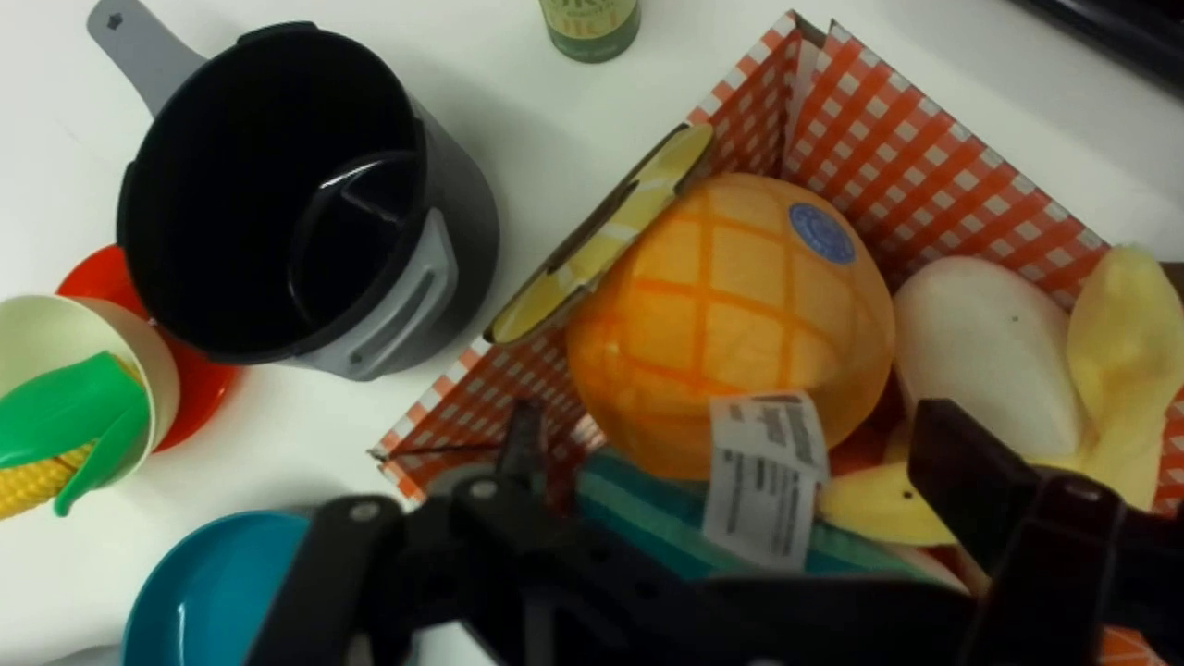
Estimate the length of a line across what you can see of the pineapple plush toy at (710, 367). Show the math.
True span ≈ 8.2 cm
Opposite edges: (626, 452), (851, 227)
Span in pixels = √((851 - 626)² + (452 - 227)²) = 318 px
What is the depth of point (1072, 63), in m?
0.278
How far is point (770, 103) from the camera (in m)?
0.213
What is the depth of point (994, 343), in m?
0.175
